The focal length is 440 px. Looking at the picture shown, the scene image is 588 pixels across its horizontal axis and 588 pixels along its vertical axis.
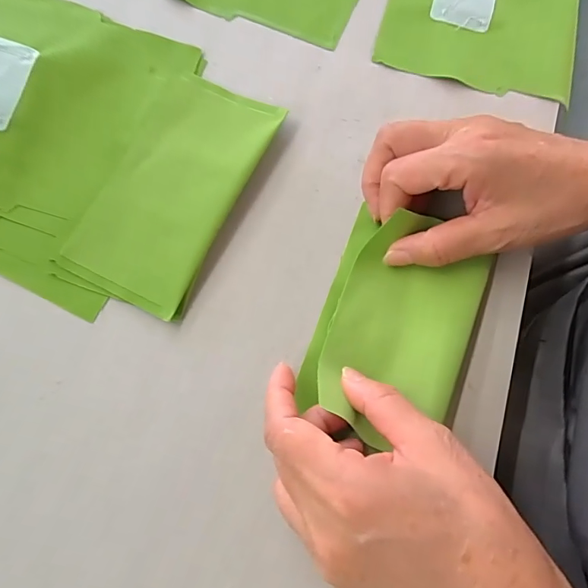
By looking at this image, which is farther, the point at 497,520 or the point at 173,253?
the point at 173,253

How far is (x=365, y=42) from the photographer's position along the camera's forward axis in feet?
0.993

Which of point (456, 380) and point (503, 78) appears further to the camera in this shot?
point (503, 78)

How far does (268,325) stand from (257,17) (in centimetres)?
21.7

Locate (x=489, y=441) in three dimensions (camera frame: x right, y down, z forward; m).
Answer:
(0.110, 0.083, 0.246)

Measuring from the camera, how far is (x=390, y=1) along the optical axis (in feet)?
1.015

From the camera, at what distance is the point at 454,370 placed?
0.801 ft

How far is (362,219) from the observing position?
0.893 feet

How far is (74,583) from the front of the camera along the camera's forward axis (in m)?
0.228

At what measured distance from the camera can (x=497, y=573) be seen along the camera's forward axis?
16.3 cm

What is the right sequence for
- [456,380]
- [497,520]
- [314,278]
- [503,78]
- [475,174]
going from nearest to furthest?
1. [497,520]
2. [475,174]
3. [456,380]
4. [314,278]
5. [503,78]

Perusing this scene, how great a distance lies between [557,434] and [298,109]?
0.268 meters

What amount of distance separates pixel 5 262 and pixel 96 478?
0.138 meters

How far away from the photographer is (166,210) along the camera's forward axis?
0.266m

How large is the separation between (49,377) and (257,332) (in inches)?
5.23

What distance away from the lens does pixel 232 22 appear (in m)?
0.305

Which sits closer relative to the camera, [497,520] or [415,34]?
[497,520]

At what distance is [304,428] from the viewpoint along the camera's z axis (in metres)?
0.196

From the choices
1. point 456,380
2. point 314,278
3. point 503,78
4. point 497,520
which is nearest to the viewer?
point 497,520

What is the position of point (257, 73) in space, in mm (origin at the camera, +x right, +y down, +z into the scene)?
(-24, -149, 294)

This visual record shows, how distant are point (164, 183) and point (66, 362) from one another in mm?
125

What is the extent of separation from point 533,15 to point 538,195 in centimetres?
18.0

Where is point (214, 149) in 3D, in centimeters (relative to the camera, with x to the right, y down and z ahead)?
(-5.0, -9.2, 27.7)
